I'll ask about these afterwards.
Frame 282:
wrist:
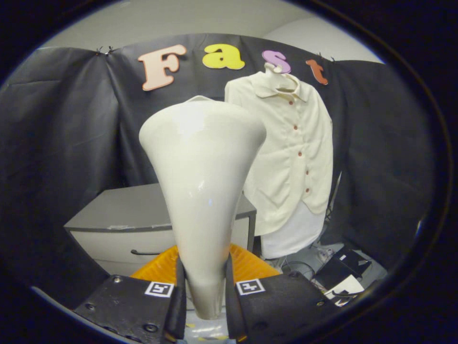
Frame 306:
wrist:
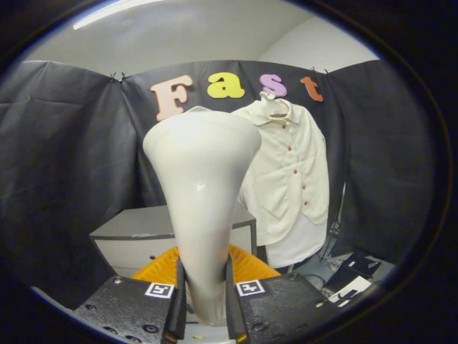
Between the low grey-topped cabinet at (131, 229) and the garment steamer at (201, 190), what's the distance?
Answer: 16.0 inches
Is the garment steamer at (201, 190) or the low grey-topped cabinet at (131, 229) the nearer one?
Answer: the garment steamer
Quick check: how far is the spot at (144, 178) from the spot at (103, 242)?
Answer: 20.5 inches
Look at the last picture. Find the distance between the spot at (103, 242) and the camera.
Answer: 11.5 inches
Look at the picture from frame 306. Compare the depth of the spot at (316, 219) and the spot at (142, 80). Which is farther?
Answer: the spot at (142, 80)
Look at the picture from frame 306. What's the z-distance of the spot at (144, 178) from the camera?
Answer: 30.1 inches
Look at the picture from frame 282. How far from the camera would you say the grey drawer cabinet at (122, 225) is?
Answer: 10.3 inches
